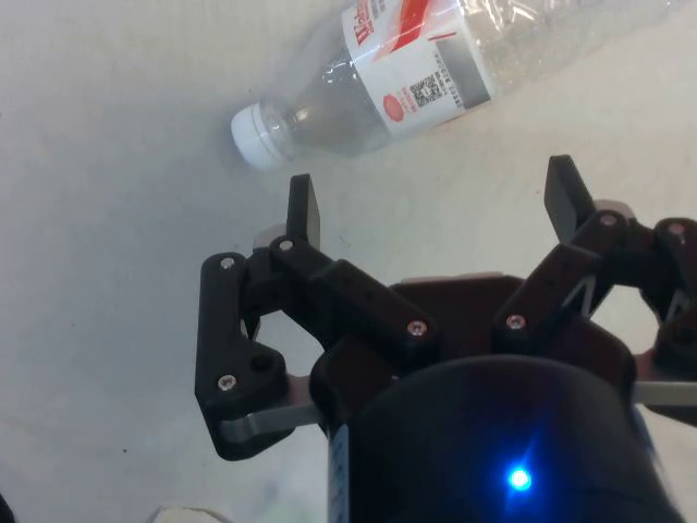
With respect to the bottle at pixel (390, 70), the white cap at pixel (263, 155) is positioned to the left in the frame.
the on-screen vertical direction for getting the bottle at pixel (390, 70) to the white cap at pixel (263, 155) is down
